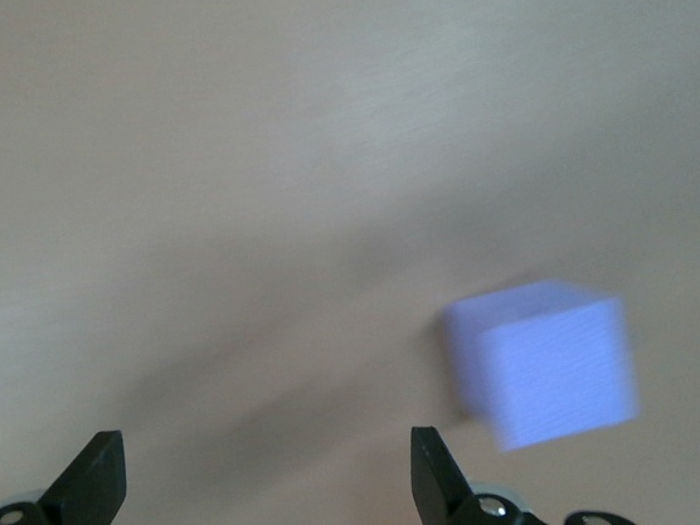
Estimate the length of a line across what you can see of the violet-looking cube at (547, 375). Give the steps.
True span ≈ 8.0 cm
Edge pixels: (526, 284), (562, 436)
Span in pixels = sqrt((562 - 526)^2 + (436 - 284)^2) = 156 px
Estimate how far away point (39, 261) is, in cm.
27.7
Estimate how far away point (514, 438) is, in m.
0.230
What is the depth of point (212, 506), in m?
0.296
